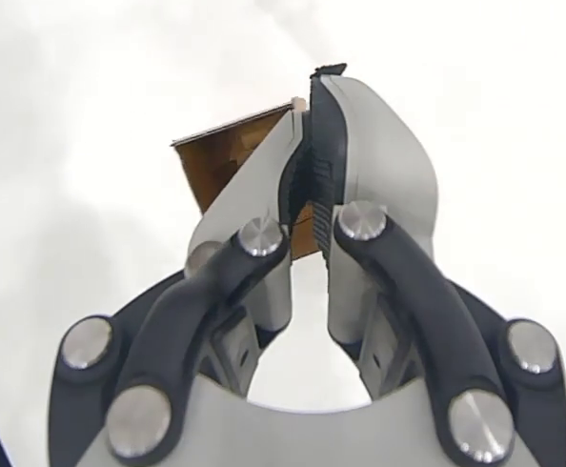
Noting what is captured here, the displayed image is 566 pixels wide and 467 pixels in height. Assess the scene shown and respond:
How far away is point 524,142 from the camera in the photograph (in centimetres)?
33.0

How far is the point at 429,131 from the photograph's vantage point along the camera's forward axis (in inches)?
13.07

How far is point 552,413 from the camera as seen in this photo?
0.07 m

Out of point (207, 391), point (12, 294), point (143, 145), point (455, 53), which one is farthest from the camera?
point (12, 294)

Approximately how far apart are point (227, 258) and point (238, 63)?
274 millimetres

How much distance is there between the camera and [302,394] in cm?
38.7

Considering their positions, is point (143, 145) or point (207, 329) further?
point (143, 145)

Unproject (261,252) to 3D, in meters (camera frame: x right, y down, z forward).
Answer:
(-0.005, 0.003, 0.087)

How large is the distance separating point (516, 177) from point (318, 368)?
0.685 ft

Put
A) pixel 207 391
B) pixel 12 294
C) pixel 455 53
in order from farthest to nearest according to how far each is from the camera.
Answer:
pixel 12 294
pixel 455 53
pixel 207 391

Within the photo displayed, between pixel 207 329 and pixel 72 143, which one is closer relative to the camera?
pixel 207 329

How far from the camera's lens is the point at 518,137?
329 mm

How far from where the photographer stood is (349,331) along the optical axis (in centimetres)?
9.4

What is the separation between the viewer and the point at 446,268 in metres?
0.36

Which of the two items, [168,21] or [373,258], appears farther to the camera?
[168,21]

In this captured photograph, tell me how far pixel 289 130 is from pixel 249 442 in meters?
0.06

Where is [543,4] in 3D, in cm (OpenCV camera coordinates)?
(19.6, -16.8, 30.2)

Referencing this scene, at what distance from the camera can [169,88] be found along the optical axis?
33.6 centimetres

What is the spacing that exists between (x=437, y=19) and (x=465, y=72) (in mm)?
46

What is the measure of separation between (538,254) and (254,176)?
32.2 cm

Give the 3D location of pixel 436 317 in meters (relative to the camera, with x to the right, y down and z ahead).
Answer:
(0.023, 0.013, 0.074)

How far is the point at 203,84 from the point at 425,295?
0.30 metres

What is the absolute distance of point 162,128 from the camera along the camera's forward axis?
1.128 feet
